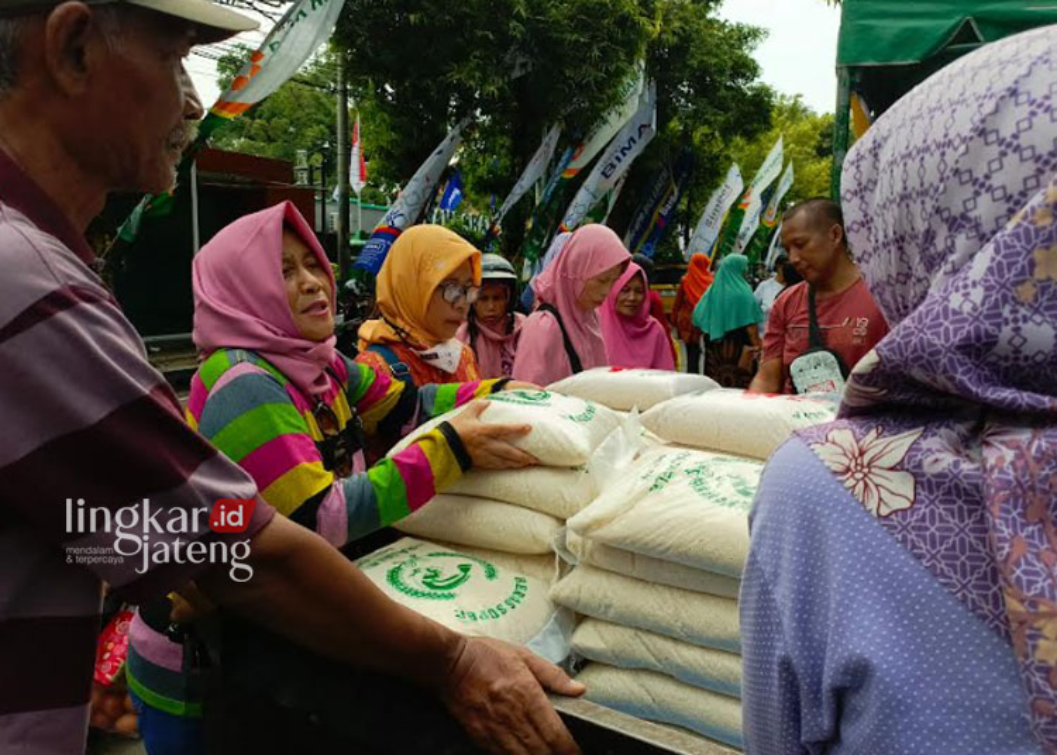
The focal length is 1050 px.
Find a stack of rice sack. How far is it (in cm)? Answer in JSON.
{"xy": [675, 562], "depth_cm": 161.2}
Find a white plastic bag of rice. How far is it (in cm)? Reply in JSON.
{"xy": [547, 421], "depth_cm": 183.6}
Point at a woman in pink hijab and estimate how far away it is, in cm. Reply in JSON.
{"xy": [299, 417], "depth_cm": 163.9}
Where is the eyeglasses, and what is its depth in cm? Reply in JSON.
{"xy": [337, 440], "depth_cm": 181.8}
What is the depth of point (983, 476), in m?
0.984
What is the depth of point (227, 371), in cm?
165.0
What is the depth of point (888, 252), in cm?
107.9
